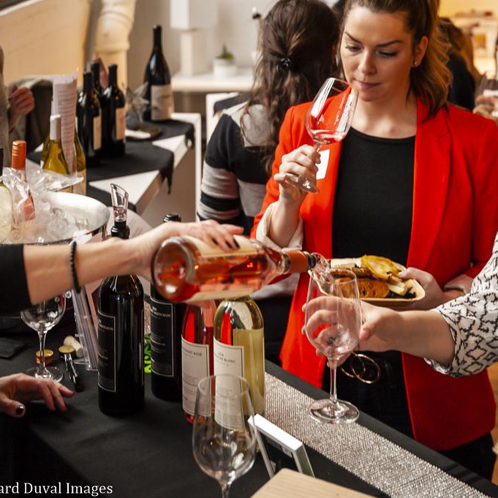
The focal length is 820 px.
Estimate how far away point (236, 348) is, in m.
1.343
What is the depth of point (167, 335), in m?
1.490
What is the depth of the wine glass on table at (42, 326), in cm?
160.7
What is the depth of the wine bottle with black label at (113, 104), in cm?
334.4
